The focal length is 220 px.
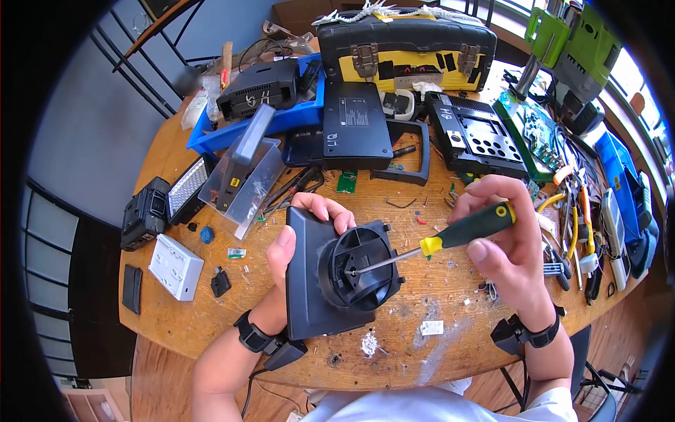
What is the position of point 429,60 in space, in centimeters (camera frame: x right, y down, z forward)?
(14.8, -33.1, 29.2)

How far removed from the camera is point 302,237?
208 mm

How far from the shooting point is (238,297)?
0.319 meters

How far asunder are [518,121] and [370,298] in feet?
1.482

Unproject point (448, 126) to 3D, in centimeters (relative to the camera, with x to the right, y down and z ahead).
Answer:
(15.5, -17.3, 28.9)

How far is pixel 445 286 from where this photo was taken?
0.285 meters

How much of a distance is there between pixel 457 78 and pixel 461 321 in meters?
0.468

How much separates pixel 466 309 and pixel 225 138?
1.701ft

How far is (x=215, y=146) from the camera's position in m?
0.355

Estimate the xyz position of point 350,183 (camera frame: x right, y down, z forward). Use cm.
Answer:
(-0.2, -8.2, 34.0)

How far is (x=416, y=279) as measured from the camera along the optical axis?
0.292m

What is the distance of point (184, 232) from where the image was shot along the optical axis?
0.371 m

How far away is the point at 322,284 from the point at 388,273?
0.284 ft

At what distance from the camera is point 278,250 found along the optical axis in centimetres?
18.4

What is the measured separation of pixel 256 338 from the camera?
0.764ft

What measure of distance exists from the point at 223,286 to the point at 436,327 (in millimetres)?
350

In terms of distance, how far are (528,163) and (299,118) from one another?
429 millimetres

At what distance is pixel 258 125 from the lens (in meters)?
0.230
